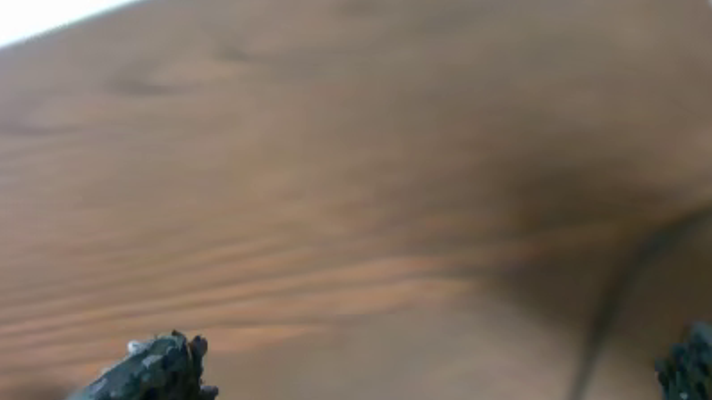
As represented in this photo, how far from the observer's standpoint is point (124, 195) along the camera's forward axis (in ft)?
1.513

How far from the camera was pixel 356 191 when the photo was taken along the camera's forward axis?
15.54 inches

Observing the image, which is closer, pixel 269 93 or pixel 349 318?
pixel 349 318

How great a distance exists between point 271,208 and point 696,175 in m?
0.274

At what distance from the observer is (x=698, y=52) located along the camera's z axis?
355 mm

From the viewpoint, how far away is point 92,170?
0.484 meters

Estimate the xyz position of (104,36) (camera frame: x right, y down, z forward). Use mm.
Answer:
(-231, -153, 559)

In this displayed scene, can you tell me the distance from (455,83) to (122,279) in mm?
271

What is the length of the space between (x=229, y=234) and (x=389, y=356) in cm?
14.5

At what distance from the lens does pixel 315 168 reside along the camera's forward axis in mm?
414

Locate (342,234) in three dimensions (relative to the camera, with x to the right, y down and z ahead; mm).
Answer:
(-8, 22, 383)

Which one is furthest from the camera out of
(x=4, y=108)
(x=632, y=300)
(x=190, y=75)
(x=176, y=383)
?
(x=4, y=108)

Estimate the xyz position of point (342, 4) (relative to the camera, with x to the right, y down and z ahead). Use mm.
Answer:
(-10, -163, 480)

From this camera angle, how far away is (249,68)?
480 millimetres

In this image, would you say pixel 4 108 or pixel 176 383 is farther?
pixel 4 108

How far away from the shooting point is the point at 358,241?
377mm

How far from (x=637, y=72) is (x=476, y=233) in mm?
155

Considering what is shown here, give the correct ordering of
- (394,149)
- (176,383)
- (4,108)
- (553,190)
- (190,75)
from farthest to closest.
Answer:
(4,108)
(190,75)
(394,149)
(553,190)
(176,383)

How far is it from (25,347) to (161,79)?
0.227 meters

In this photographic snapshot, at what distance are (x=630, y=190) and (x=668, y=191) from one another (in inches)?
0.83

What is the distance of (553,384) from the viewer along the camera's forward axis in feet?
0.987

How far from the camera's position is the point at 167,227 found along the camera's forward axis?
434 mm

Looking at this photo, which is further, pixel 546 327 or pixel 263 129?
pixel 263 129
